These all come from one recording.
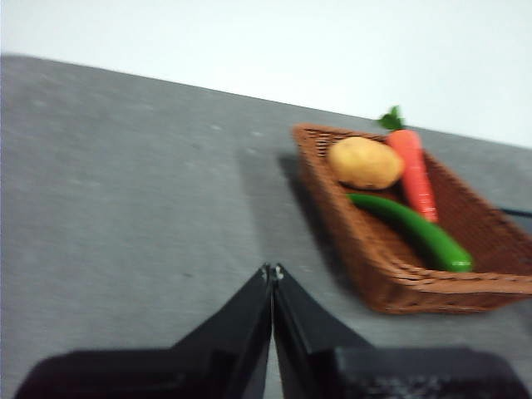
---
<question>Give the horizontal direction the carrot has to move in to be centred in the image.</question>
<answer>left</answer>
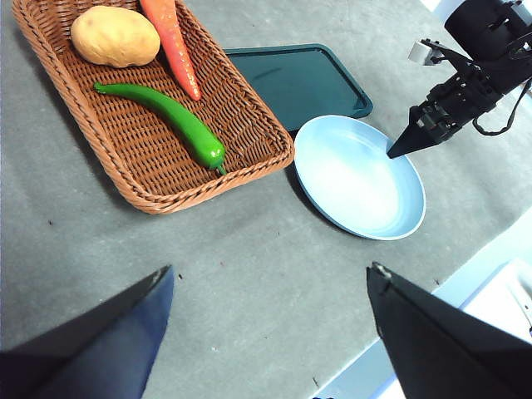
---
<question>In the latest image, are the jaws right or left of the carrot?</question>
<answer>right</answer>
